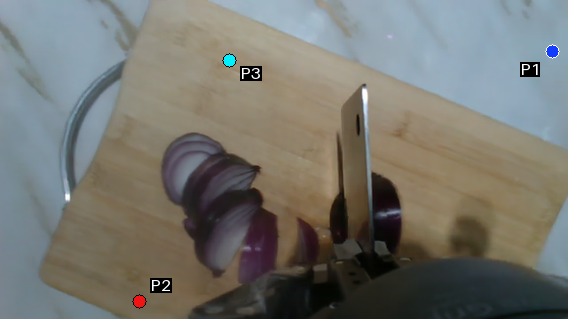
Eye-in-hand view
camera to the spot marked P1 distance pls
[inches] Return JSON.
{"value_in": 12.2}
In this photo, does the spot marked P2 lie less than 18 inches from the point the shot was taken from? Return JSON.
{"value": true}
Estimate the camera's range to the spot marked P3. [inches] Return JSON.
{"value_in": 11.5}
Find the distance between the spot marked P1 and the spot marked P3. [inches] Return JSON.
{"value_in": 9.7}
